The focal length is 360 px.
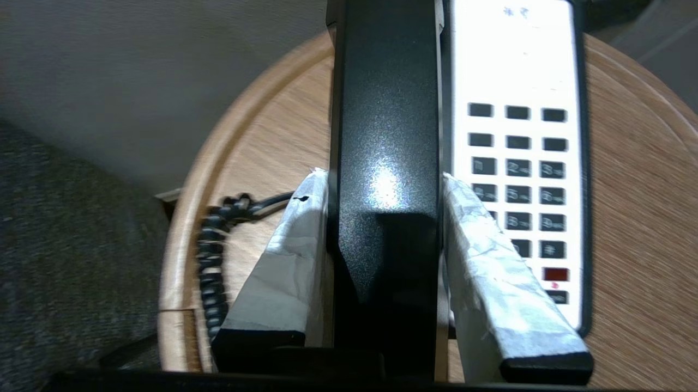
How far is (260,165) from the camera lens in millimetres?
244

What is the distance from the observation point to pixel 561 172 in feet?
0.695

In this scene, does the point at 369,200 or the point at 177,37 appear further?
the point at 177,37

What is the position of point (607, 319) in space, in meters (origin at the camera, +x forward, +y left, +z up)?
(0.247, -0.178, -0.083)

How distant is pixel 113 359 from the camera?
1.299 ft

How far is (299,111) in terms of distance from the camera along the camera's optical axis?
0.251 meters

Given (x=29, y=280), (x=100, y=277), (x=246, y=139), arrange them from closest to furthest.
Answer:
1. (x=246, y=139)
2. (x=29, y=280)
3. (x=100, y=277)

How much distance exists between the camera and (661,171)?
0.273 m

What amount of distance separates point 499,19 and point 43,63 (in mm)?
359

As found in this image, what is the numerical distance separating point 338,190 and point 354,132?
0.058ft

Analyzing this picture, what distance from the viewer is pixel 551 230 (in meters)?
0.209

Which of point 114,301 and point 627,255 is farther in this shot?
point 114,301

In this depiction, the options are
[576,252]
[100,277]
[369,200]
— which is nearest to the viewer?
[369,200]

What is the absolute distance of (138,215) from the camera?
564 millimetres

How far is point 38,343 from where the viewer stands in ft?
1.003

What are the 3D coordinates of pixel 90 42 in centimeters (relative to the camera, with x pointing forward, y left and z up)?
(29.4, 21.8, 13.3)

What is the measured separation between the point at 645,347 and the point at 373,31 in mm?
282

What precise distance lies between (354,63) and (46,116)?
0.398 m

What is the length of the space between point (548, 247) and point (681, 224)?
5.61 inches

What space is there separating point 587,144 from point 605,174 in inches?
2.88

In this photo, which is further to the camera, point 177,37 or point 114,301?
point 114,301

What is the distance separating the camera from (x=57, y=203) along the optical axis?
38.6cm

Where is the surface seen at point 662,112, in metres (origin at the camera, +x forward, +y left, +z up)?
(0.275, -0.241, 0.069)
